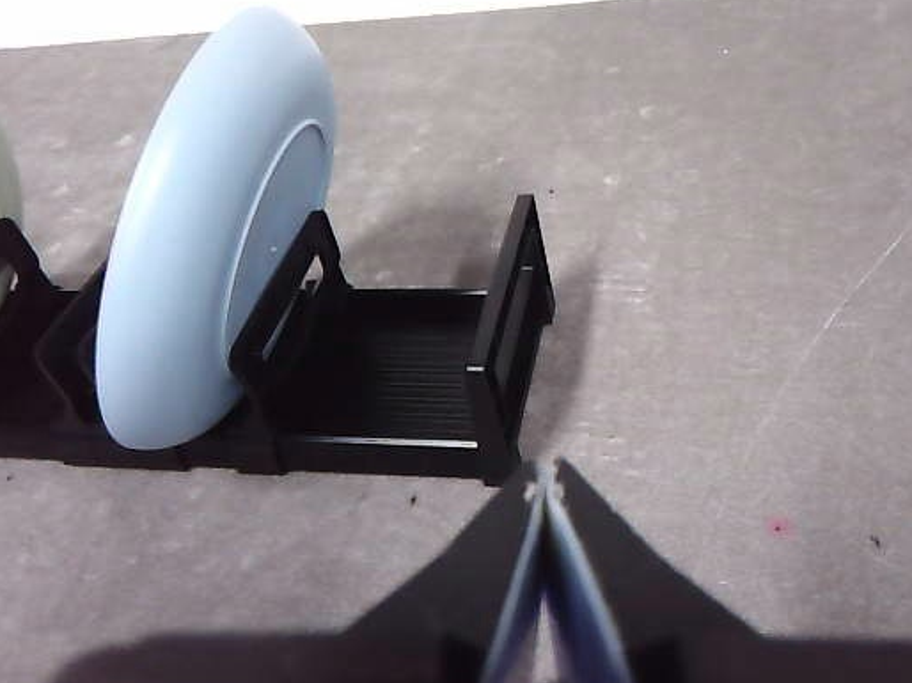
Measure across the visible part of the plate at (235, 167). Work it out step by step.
True size: about 18.0 cm
Opposite edges: (118, 441), (298, 28)
Size in the image = sqrt((298 - 118)^2 + (441 - 28)^2) = 451 px
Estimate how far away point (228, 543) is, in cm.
36.2
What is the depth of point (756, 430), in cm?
36.4
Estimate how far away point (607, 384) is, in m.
0.398
